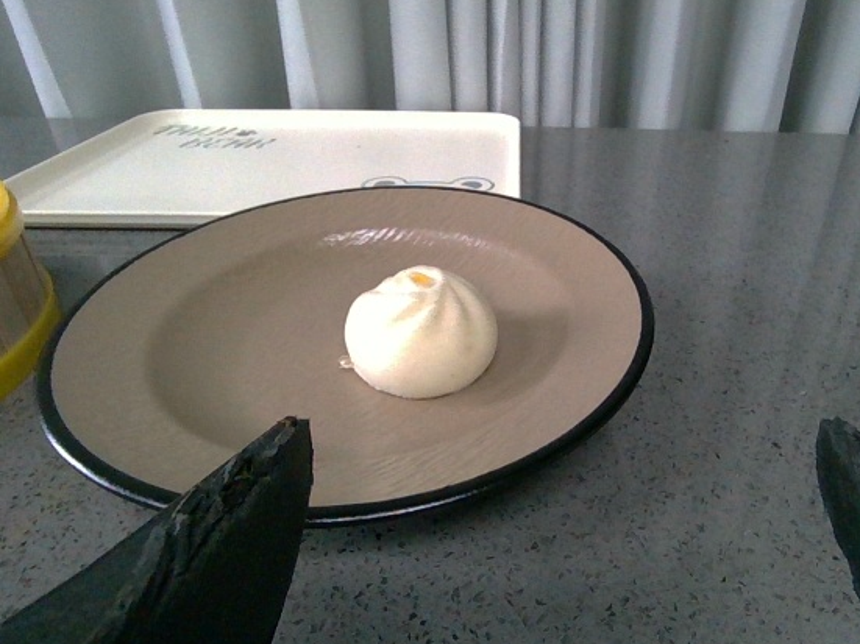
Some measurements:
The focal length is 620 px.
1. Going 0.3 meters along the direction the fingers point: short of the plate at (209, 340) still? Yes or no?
No
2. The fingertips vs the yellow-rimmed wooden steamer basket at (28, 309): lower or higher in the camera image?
Lower
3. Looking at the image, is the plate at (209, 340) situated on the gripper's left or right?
Left
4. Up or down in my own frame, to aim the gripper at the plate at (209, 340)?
Down
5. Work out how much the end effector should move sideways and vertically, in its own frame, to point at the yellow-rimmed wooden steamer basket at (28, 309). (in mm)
Left by 230 millimeters and down by 80 millimeters
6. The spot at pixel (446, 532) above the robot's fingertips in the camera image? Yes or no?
No
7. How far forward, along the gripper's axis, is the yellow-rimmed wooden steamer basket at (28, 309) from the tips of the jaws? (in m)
0.171 meters
